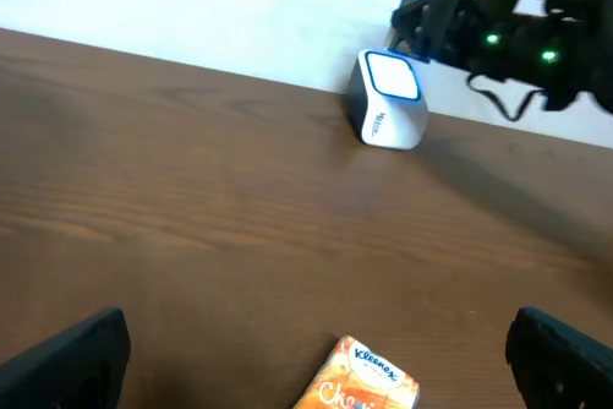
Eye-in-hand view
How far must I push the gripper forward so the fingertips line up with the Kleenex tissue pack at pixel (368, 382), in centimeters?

9 cm

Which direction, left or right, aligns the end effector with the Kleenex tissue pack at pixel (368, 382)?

right

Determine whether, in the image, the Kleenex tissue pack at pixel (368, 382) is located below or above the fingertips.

below

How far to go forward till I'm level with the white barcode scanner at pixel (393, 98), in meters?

0.42 m

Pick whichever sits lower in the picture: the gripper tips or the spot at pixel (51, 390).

the spot at pixel (51, 390)

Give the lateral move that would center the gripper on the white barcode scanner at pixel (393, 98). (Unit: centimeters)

right 9 cm

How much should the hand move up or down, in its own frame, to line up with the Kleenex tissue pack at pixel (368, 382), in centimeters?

down 13 cm

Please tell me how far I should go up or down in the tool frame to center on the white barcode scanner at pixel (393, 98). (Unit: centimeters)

down 4 cm

